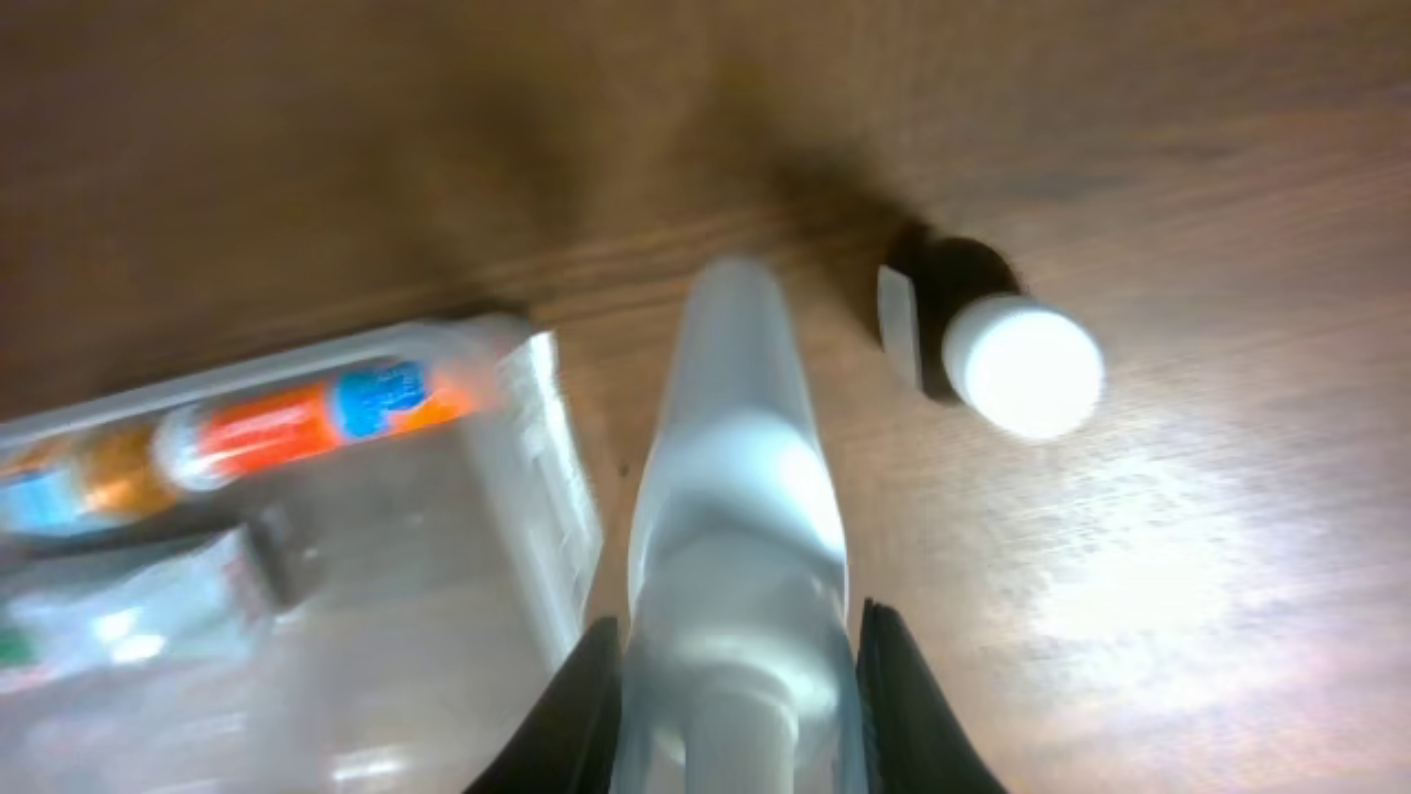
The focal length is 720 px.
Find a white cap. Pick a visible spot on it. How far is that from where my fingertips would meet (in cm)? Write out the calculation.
Where the fingertips would meet: at (697, 657), depth ≈ 9.5 cm
White cap: at (1021, 356), depth ≈ 16.6 cm
Ahead = object depth - fingertip depth = 16.6 - 9.5 = 7.1 cm
Right of the fingertips ≈ 7.5 cm
Down from the fingertips ≈ -4.4 cm
Total distance = √(ahead² + right² + down²) = √(7.1² + 7.5² + (-4.4)²) = 11.2 cm
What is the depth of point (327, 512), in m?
0.311
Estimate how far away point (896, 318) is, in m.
0.240
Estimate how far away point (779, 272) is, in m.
0.273
